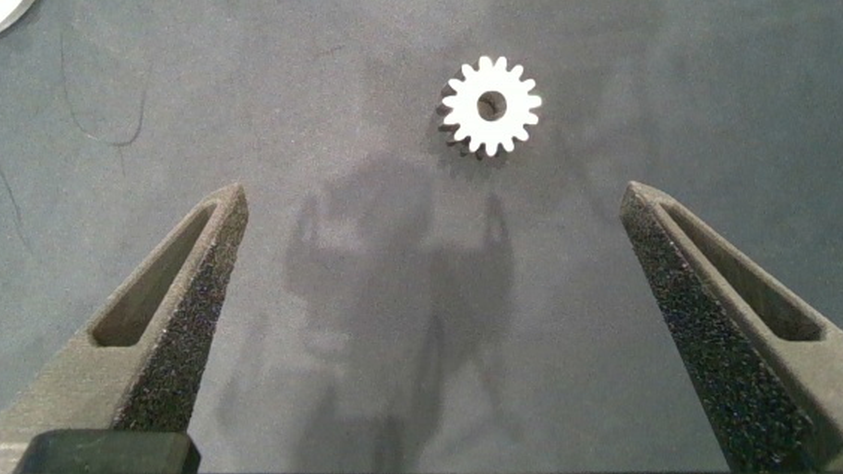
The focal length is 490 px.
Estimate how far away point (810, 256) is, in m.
0.289
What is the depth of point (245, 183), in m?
0.279
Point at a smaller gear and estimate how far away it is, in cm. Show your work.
Pixel: (491, 105)
Edge pixels: (468, 141), (517, 64)
Span in the image = √((517 − 468)² + (141 − 64)²) = 91 px
Physical span ≈ 4.6 cm
Depth = focal length × physical span ÷ span in the image = 490 × 4.6 ÷ 91 = 24.8 cm
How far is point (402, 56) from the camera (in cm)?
27.3
